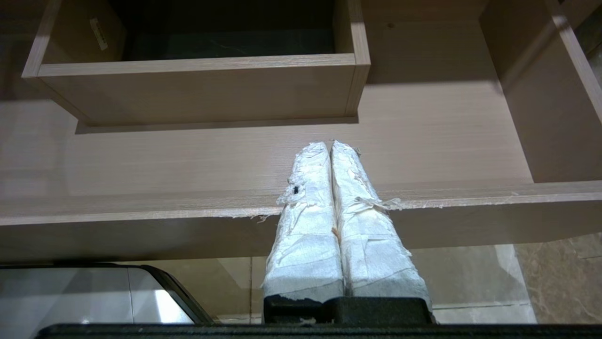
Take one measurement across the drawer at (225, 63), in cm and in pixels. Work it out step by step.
Actual size ≈ 42.0 cm
Opposite edges: (27, 63), (369, 63)
Size in the image = 369 - 27 = 342 px
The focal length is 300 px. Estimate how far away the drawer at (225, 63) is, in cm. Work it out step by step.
Depth = focal length × actual size / size in the image = 300 × 42.0 / 342 = 36.8 cm
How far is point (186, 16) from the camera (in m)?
0.52
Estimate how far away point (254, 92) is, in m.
0.41
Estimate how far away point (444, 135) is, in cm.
45.4
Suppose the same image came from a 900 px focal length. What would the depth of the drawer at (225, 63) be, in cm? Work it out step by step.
Depth = focal length × actual size / size in the image = 900 × 42.0 / 342 = 110.5 cm
